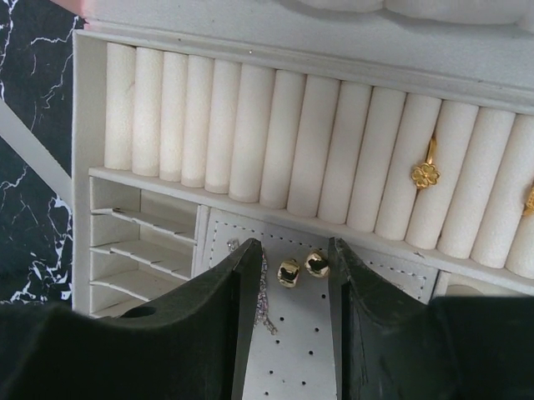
### What is the depth value of the small gold earring at column 289, row 270?
Roughly 0.157 metres from the viewpoint.

